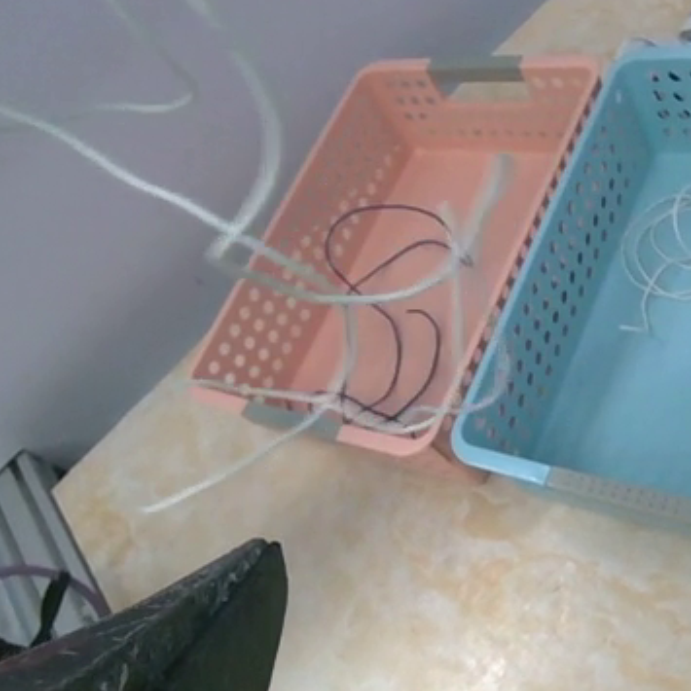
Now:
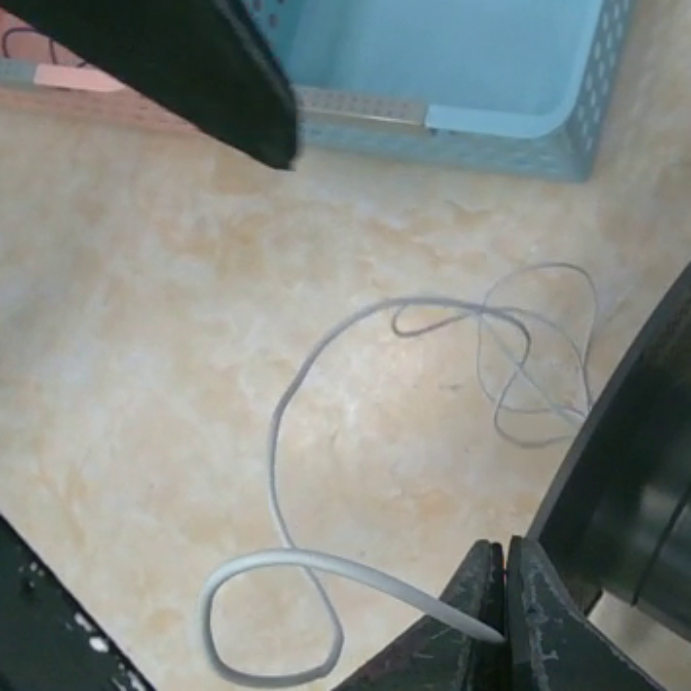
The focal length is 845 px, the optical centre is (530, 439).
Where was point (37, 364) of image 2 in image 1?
[279, 676]
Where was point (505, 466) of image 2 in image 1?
out of view
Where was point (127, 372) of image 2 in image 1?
out of view
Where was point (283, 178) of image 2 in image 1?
[531, 528]
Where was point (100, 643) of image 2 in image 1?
out of view
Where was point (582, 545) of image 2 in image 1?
out of view
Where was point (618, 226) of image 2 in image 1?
out of view
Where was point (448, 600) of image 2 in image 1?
on the gripper
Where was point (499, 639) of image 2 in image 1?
on the gripper
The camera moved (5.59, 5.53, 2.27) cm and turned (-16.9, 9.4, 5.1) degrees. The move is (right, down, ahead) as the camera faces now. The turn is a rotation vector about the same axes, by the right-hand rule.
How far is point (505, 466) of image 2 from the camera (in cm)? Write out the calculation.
Match in image 1: out of view, so can't triangulate
Estimated depth: about 42.4 cm
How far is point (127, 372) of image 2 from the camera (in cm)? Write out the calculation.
Match in image 1: out of view, so can't triangulate
Estimated depth: about 48.6 cm
